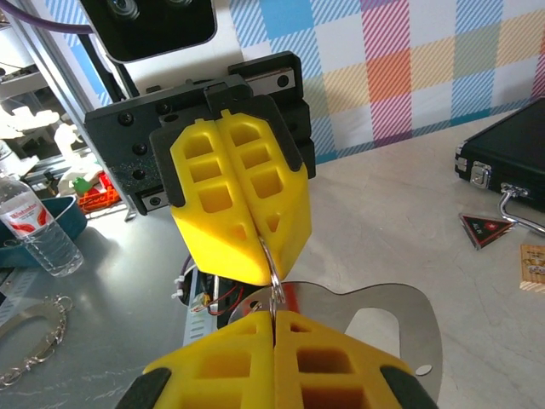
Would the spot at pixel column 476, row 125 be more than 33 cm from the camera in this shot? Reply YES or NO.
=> YES.
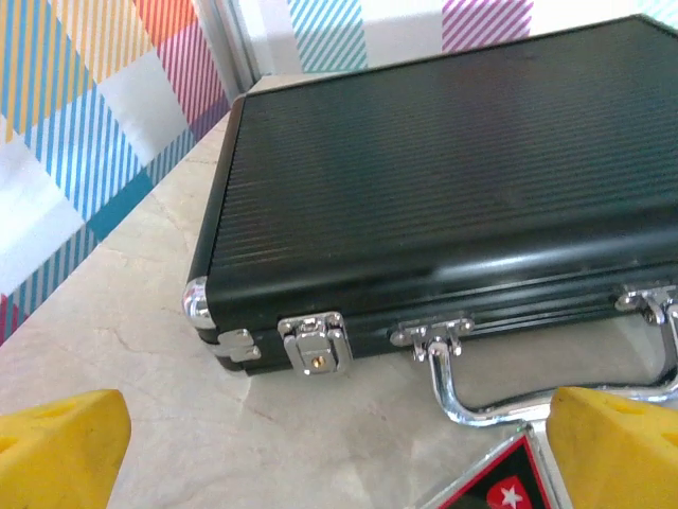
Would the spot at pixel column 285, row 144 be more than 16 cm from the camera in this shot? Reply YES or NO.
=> YES.
